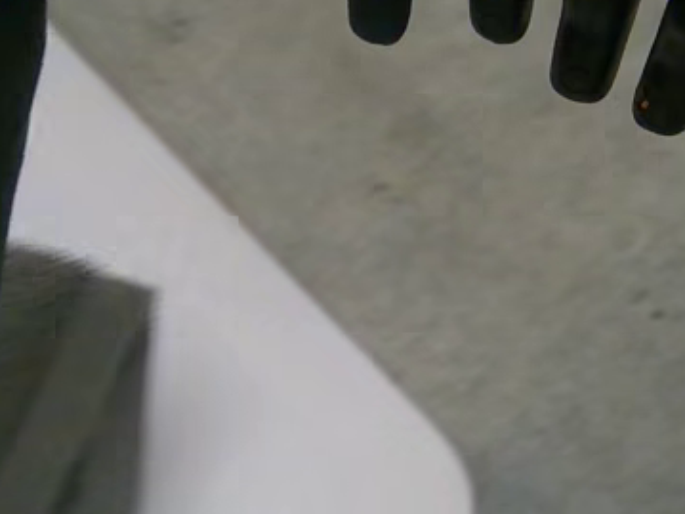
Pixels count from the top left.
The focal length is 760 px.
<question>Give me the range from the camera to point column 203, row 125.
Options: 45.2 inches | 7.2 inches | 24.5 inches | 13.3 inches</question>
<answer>24.5 inches</answer>
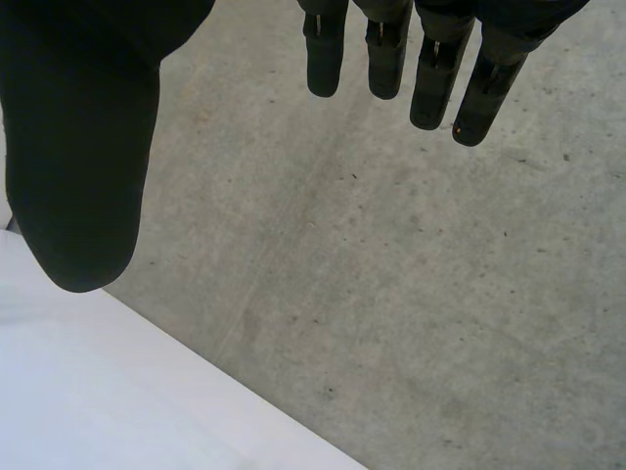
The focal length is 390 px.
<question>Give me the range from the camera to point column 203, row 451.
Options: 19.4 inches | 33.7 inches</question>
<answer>19.4 inches</answer>
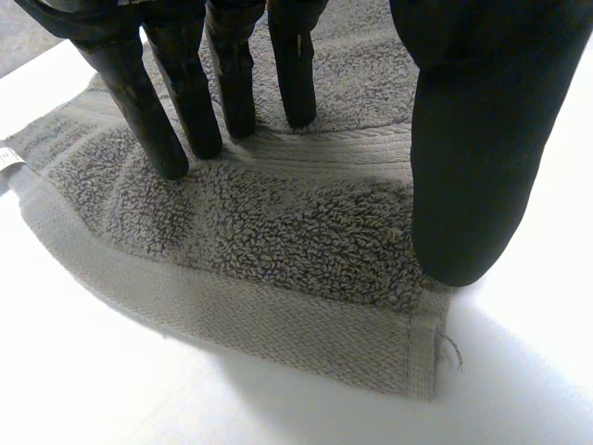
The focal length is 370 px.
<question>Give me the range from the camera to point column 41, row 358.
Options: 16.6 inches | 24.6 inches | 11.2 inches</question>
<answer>11.2 inches</answer>
